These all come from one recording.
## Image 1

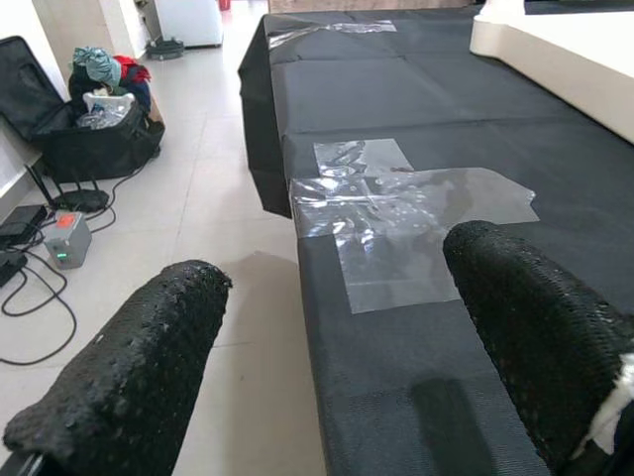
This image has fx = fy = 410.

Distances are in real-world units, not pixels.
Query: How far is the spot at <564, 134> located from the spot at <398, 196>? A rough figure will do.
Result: 0.15m.
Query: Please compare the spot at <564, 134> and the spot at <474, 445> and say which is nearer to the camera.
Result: The spot at <474, 445>.
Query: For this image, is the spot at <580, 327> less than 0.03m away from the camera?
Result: Nope.
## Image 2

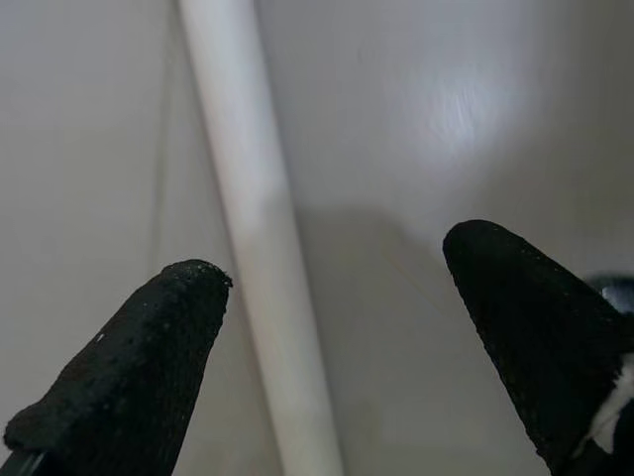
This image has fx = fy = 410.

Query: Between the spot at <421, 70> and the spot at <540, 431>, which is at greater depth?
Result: The spot at <421, 70>.
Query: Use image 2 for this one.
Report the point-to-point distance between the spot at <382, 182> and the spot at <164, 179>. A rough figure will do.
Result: 0.12m.
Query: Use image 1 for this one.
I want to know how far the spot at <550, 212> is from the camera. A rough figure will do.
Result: 0.21m.
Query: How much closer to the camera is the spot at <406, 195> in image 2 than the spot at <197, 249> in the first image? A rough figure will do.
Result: 1.14m.
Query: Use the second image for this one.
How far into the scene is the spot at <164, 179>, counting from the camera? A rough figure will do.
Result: 0.22m.
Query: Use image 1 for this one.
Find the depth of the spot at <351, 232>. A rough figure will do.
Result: 0.20m.
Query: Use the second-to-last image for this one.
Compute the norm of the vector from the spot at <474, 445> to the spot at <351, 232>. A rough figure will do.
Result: 0.11m.
